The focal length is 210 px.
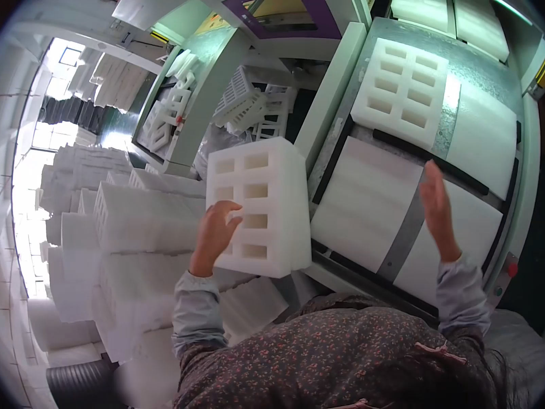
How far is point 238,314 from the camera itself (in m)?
1.161

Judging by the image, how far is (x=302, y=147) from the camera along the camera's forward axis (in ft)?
2.003

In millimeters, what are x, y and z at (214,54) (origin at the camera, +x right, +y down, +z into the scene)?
(-328, -843, 920)

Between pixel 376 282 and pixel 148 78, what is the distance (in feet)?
17.482

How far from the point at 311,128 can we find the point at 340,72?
8.93 inches

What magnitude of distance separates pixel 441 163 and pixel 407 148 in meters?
0.107

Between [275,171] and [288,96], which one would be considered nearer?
[275,171]

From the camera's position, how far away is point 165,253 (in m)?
1.101

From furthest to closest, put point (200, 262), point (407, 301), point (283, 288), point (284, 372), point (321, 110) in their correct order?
point (283, 288), point (321, 110), point (407, 301), point (200, 262), point (284, 372)

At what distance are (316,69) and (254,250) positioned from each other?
1.364m

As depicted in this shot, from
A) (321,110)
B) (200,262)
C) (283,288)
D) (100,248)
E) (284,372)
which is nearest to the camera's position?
(284,372)

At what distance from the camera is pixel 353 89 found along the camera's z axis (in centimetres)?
56.1

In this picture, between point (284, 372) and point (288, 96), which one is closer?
point (284, 372)

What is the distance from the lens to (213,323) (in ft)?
1.132

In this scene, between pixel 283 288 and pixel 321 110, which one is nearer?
pixel 321 110

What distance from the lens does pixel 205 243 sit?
0.366 metres

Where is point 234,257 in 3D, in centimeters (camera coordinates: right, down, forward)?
(-9.1, 12.7, 49.0)

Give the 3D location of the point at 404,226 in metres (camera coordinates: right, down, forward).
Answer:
(0.341, 0.055, 0.465)

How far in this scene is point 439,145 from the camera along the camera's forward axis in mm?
425

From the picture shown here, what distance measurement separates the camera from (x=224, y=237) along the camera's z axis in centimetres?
38.8

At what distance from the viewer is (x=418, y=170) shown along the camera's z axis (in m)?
0.457

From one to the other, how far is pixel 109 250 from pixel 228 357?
96.7cm

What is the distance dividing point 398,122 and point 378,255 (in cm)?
35.2
